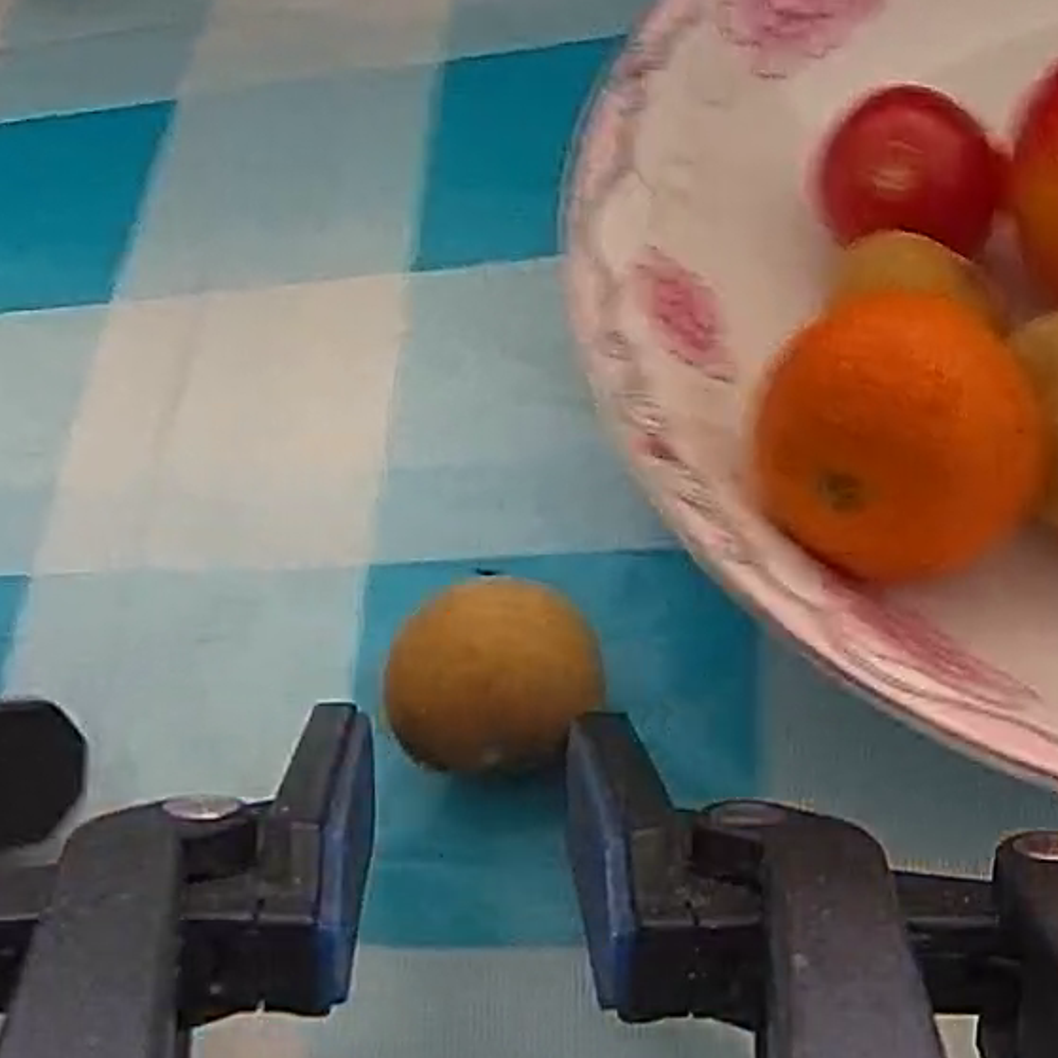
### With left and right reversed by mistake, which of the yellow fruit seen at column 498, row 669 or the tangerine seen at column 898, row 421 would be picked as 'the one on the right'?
the yellow fruit

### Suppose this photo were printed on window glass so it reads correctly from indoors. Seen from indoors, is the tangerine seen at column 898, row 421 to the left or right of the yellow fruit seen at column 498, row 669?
right

